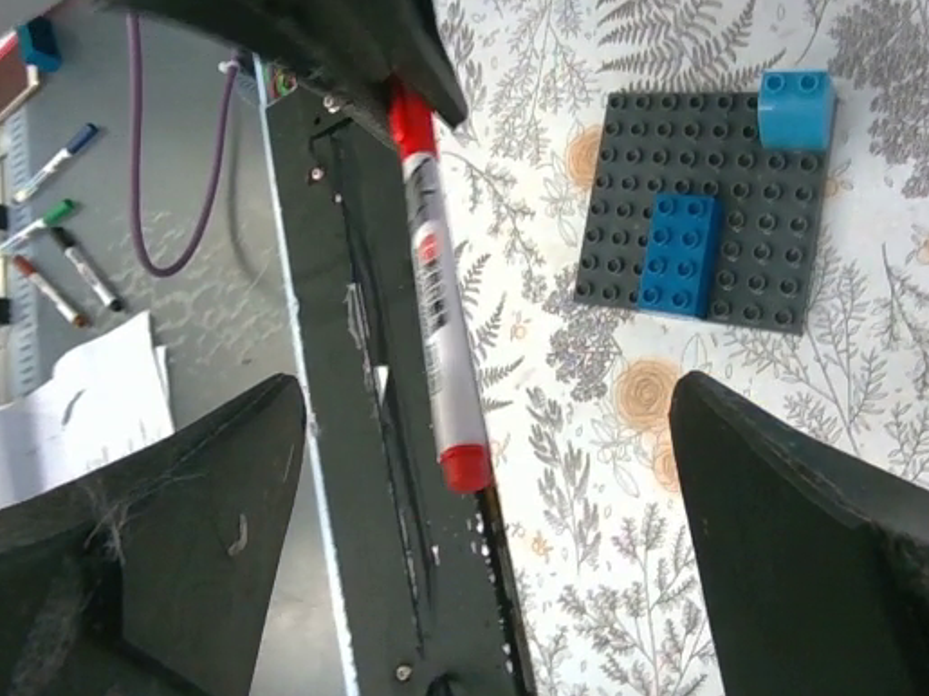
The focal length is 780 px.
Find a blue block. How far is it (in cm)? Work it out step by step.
Position in the image: (794, 91)
Endpoints: (793, 148), (798, 71)
Apparent size = √((798 − 793)² + (148 − 71)²) = 77 px
Real size ≈ 3.9 cm
Distance from the camera = focal length × real size / apparent size = 780 × 3.9 / 77 = 39.5 cm
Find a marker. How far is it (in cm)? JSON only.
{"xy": [82, 265], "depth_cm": 72.8}
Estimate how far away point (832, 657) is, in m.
0.08
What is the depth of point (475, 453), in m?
0.17
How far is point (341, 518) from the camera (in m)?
0.53
